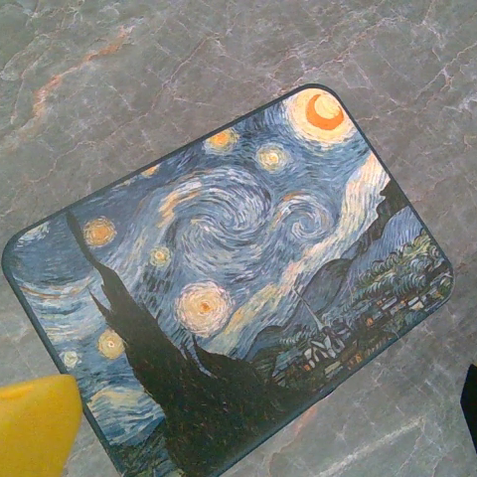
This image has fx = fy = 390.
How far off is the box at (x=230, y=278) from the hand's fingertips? About 8.2 centimeters straight-line.
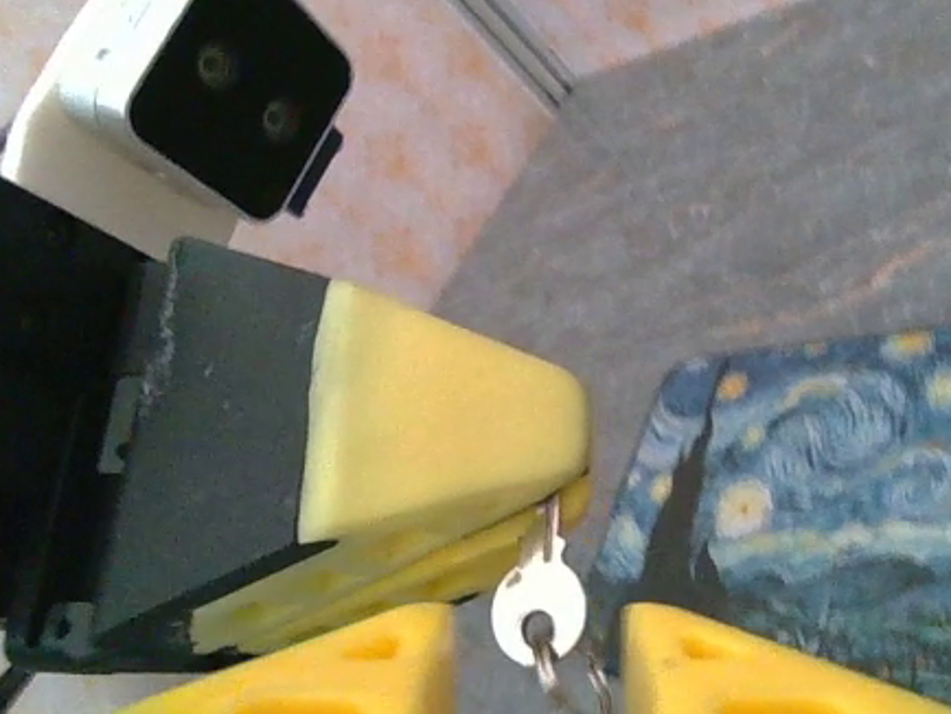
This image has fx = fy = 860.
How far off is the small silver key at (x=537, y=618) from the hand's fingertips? About 2.3 centimeters straight-line.
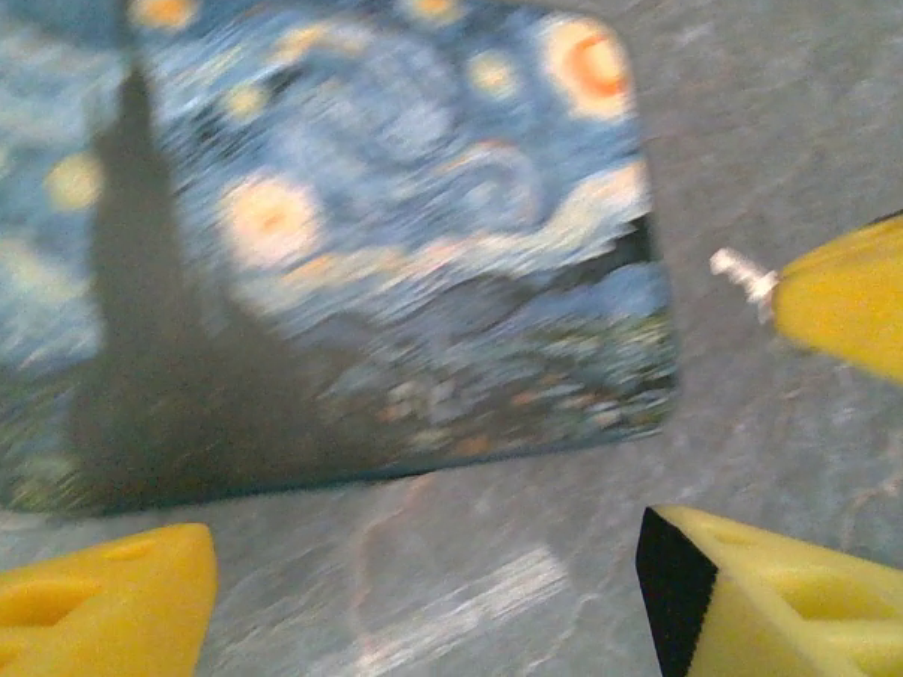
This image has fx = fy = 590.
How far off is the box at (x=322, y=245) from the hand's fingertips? About 7.2 centimeters straight-line.
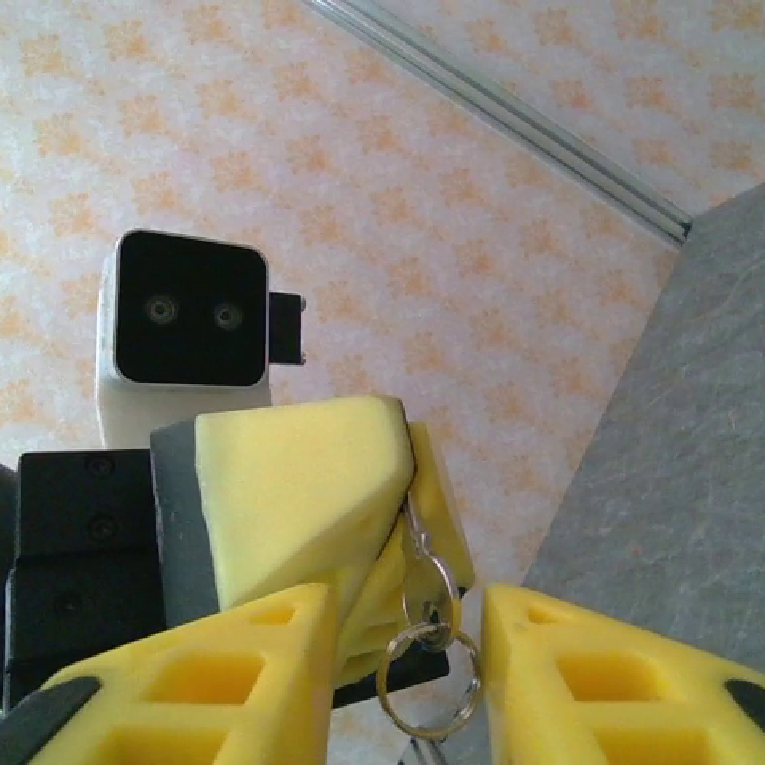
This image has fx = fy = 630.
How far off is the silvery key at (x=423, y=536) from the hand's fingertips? About 1.2 centimeters straight-line.
